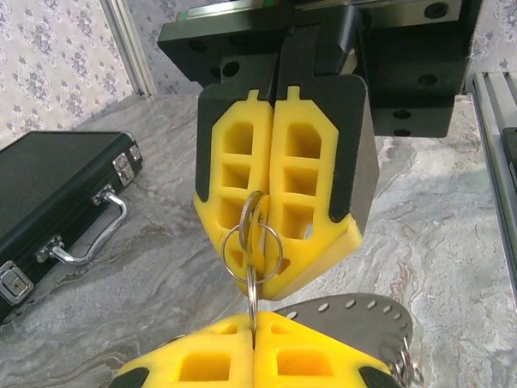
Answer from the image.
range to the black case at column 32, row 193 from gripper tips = 38 cm
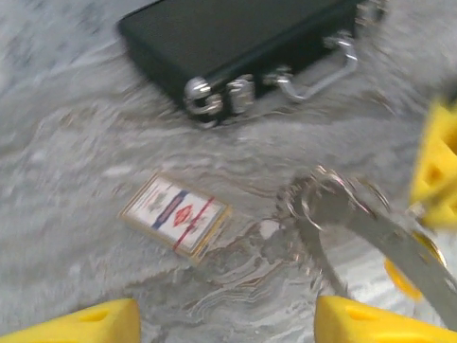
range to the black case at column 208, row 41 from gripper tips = 37 cm
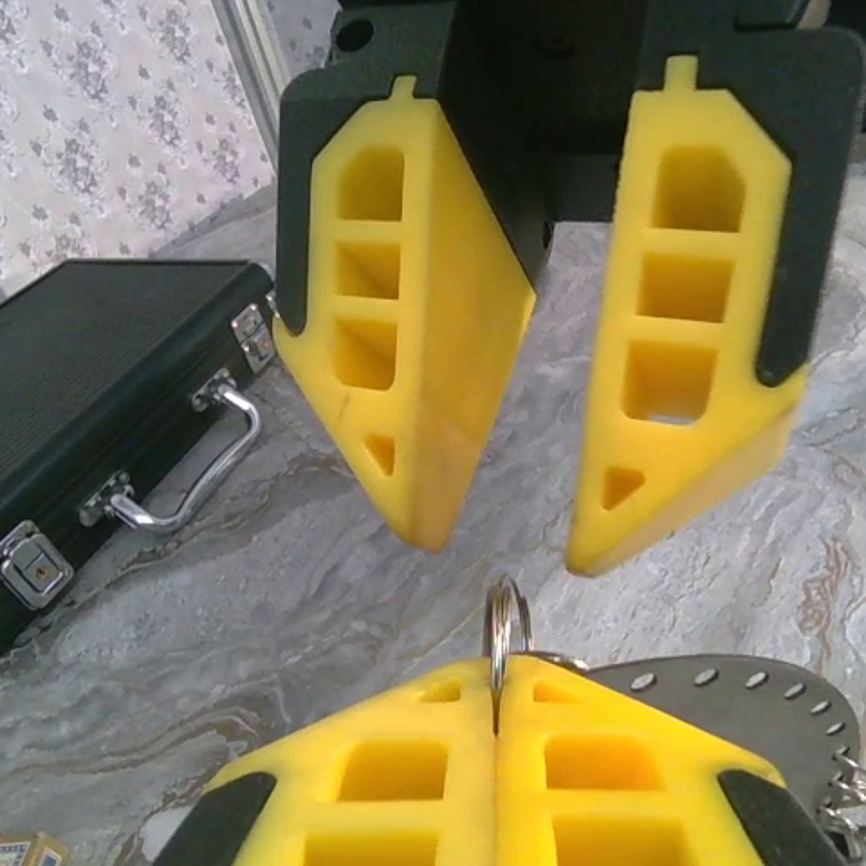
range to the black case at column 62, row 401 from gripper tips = 38 cm
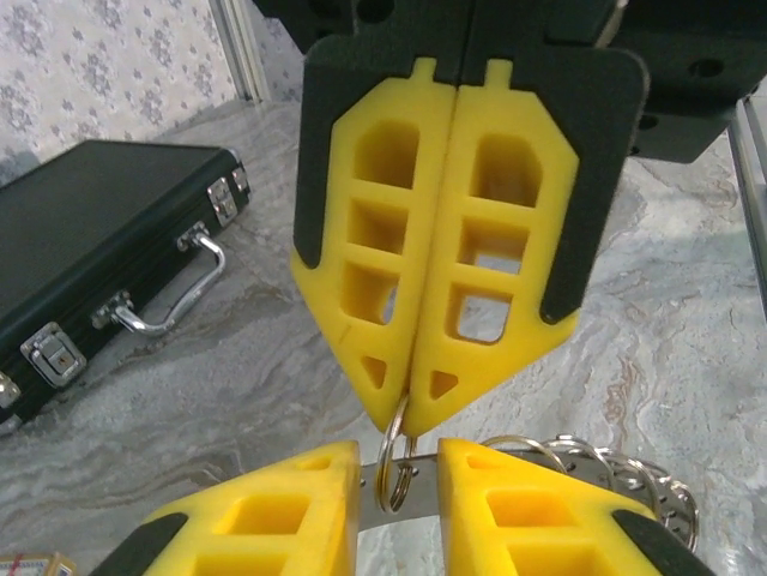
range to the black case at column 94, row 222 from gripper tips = 37 cm
